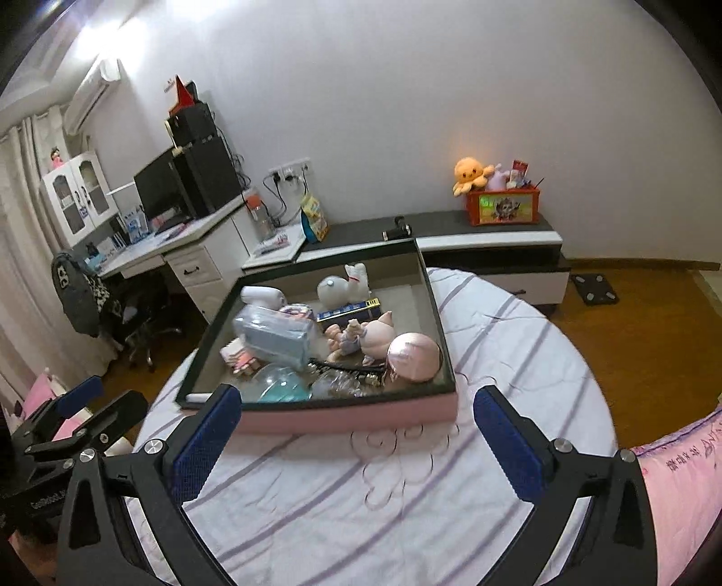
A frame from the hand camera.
**Question:** At what distance from the camera does the point at 504,106 appear (mm)?
**Answer:** 880 mm.

**Question:** Estimate the distance that separates the point at 504,106 and the point at 350,369. In mm, please.
**Answer:** 1345 mm.

**Question:** The point at 339,231 is how far from the camera (mm)?
**Answer:** 1382 mm.

**Question:** How far back from the lens is the point at 402,434 (mm)?
**Answer:** 226 mm.

**Question:** Could you estimate how far the point at 489,312 is from the camera (mm)?
**Answer:** 303 mm.

**Question:** Which one is more distant from the lens: the point at 582,330 or the point at 350,369?
**Answer:** The point at 582,330.

**Question:** So how far away from us is the point at 401,519 in this picture (mm)?
**Answer:** 167 mm.

